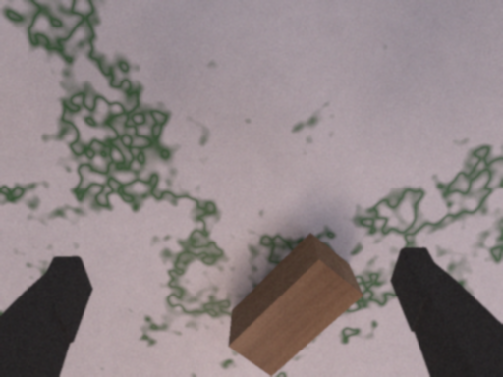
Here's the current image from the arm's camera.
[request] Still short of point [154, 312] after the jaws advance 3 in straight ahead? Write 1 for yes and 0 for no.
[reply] 0
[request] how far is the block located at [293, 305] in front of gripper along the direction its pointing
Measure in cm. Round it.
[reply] 2 cm
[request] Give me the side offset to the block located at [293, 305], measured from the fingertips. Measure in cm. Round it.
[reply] right: 2 cm
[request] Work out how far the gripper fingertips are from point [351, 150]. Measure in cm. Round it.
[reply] 8 cm
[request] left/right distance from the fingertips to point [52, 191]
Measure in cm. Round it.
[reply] left: 9 cm
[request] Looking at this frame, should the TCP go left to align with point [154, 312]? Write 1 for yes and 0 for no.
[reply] 1
